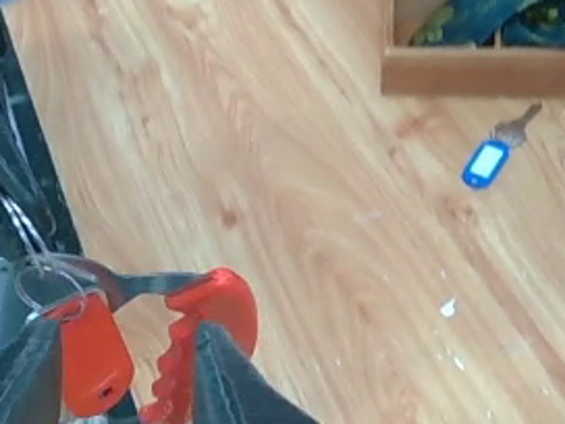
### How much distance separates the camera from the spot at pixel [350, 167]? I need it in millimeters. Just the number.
658

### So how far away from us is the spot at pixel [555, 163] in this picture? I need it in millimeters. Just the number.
654

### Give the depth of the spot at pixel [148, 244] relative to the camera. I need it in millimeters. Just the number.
620

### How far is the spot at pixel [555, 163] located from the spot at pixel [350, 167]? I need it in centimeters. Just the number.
15.4

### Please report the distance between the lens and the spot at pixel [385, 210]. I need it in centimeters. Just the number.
63.2

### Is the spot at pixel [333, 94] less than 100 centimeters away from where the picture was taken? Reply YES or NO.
YES

